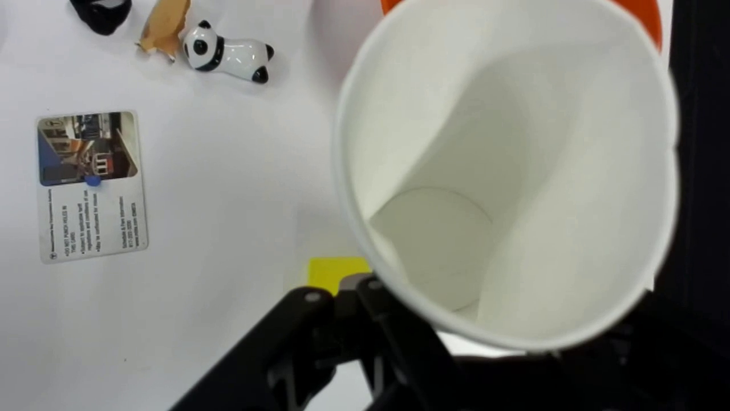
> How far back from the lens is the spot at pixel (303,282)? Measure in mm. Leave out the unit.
243
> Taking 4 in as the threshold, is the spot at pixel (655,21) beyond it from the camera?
Yes.
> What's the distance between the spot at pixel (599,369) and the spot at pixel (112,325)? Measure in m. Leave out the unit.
0.230
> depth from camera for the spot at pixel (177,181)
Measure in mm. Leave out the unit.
242
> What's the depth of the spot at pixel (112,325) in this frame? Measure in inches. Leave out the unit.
8.7
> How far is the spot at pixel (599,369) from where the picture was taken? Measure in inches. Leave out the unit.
3.3
